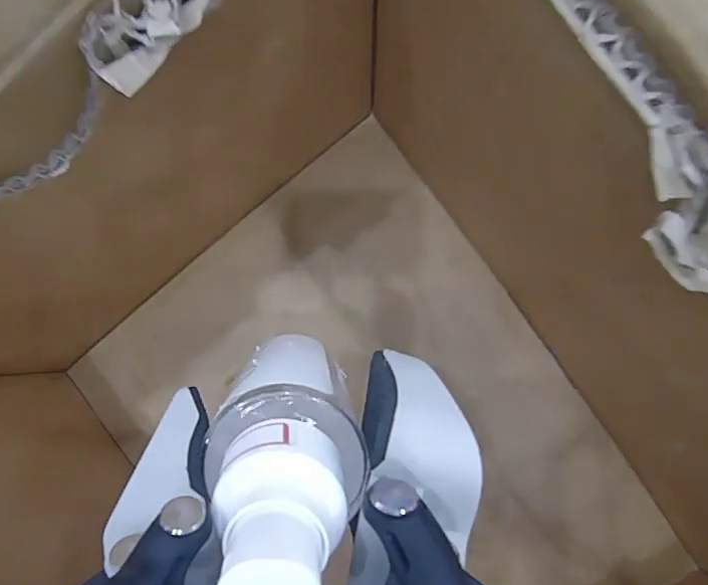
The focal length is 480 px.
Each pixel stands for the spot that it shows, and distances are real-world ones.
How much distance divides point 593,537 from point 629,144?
0.695ft

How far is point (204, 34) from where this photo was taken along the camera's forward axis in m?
0.147

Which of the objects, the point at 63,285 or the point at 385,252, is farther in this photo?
the point at 385,252

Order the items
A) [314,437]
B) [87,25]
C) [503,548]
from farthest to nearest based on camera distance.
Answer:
[503,548], [87,25], [314,437]

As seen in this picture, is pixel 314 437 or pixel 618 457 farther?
pixel 618 457

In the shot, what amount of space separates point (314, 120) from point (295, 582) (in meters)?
0.205

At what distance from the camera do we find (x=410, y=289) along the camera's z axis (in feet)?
0.835

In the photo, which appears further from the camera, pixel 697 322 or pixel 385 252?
pixel 385 252

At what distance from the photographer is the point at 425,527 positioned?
0.269ft

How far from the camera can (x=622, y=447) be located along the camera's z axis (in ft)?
0.776

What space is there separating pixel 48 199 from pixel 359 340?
15.4 cm

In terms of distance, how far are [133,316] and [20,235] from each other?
0.111 m

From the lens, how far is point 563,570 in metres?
0.240

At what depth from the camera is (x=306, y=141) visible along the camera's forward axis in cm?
24.0

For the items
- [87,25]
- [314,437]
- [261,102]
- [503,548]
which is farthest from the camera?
[503,548]

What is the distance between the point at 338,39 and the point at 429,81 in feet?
0.138

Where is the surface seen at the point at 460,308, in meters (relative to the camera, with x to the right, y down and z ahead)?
(0.053, 0.010, 0.252)

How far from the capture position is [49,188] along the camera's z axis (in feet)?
0.494

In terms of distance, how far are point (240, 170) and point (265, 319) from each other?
0.256 ft

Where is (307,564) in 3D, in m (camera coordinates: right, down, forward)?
(-0.007, 0.040, 0.066)

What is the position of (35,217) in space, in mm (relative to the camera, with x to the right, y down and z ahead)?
(-106, -25, 155)

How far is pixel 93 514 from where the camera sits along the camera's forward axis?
0.665ft

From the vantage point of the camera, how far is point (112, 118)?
14.7 cm
